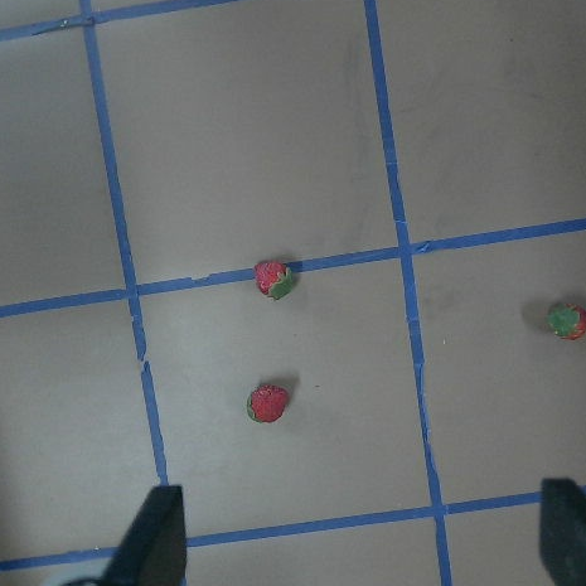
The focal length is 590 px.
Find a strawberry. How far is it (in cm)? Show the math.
Position in the image: (275, 277)
Opposite edges: (271, 261), (277, 299)
Span in the image = sqrt((277 - 271)**2 + (299 - 261)**2) = 38 px
Actual span ~ 3.3 cm
Distance from the camera = focal length * actual span / span in the image = 590 * 3.3 / 38 = 51.2 cm
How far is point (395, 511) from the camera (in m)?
0.533
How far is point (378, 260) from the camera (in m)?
0.514
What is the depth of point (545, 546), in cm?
14.3
